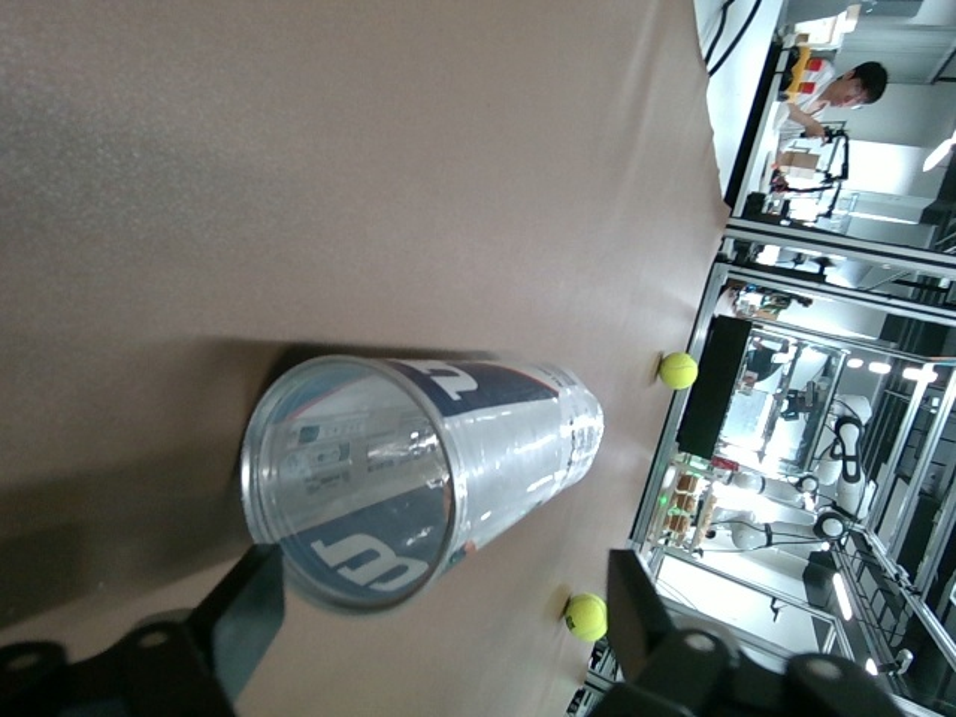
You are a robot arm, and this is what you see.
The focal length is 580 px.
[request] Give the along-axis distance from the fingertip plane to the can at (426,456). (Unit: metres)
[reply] Close to 0.039 metres.
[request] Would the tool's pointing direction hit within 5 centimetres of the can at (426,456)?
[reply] Yes.
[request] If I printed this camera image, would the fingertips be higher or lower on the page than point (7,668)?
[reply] In the camera image, the fingertips appear higher than point (7,668).
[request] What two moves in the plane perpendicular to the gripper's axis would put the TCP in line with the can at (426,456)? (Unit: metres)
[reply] The gripper should go 0.009 metres left and 0.027 metres up.
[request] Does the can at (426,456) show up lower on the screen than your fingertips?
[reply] No.
